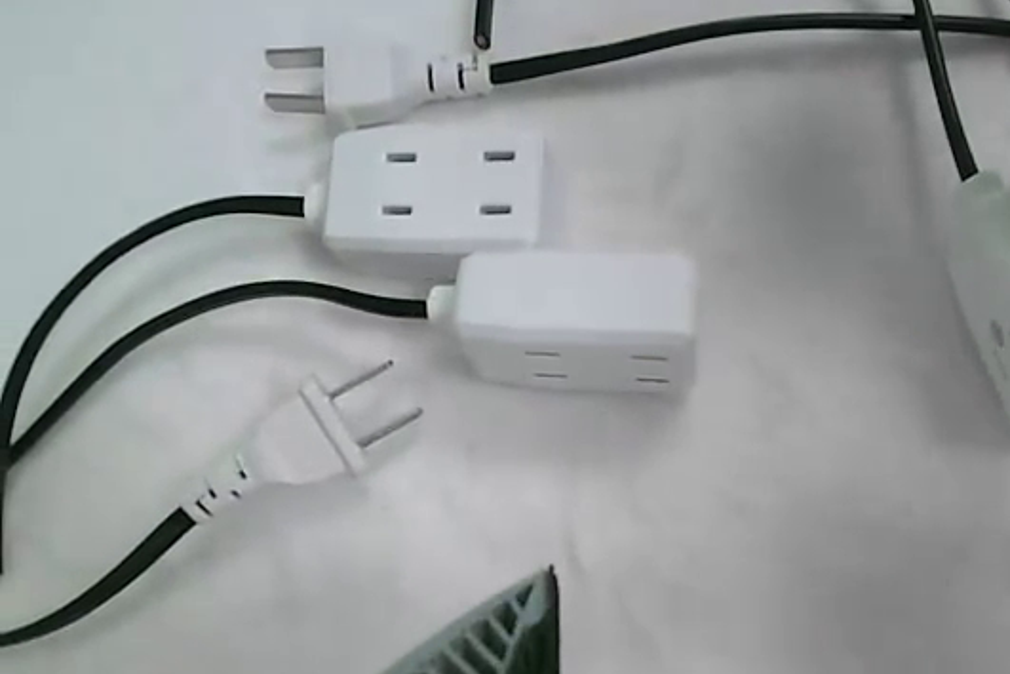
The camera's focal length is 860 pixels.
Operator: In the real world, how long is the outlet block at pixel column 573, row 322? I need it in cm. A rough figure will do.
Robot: 5
